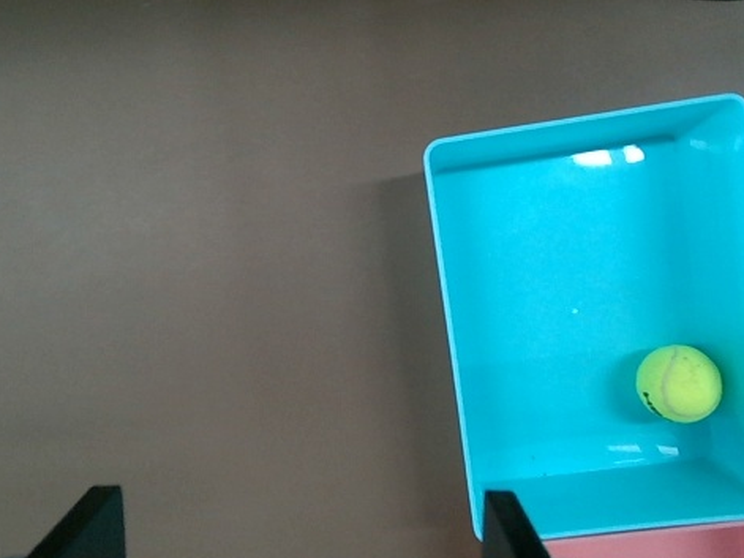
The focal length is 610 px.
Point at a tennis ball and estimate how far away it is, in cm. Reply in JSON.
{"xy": [678, 377], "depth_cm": 50.3}
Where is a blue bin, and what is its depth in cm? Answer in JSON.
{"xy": [601, 237], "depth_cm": 55.9}
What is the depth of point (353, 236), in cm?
57.7
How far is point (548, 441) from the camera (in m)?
0.57
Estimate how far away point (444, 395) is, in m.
0.58
